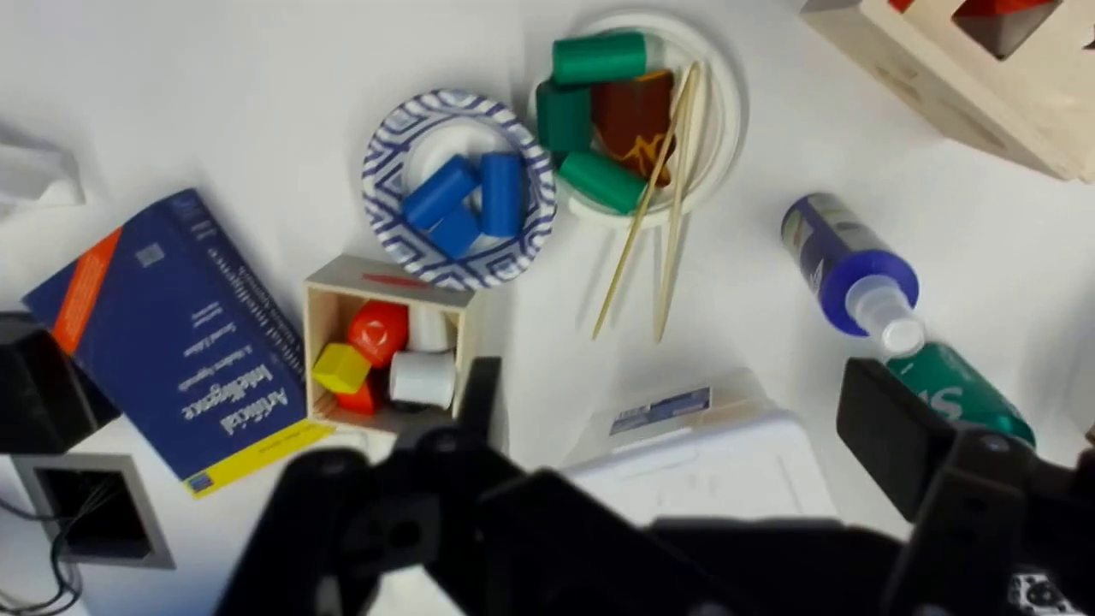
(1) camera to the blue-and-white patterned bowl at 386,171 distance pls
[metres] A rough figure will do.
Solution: 0.48 metres
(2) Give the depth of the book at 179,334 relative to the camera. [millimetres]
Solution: 554 millimetres
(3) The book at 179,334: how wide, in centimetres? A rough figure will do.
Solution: 24 centimetres
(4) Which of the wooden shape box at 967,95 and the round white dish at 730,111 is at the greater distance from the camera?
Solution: the round white dish
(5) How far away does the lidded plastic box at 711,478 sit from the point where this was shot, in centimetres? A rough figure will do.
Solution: 43 centimetres
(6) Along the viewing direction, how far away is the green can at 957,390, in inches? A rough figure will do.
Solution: 16 inches
